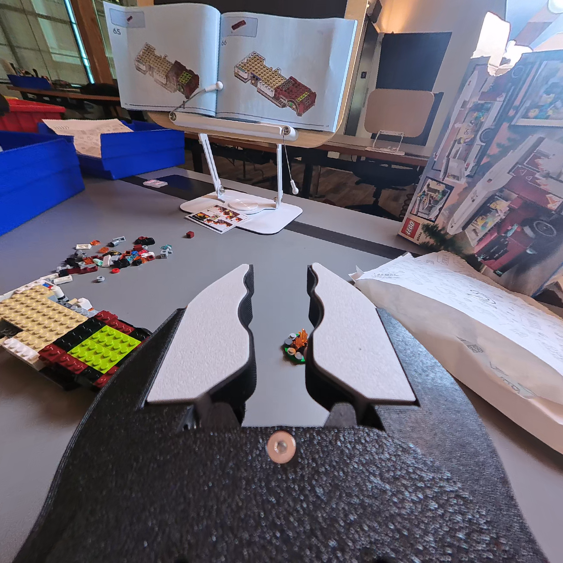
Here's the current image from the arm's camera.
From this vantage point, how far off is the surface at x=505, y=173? 31.1 cm
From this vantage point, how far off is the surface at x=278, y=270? 33.8 cm
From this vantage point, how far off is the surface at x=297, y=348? 22.3 cm
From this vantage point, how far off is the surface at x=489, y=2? 347.7 cm
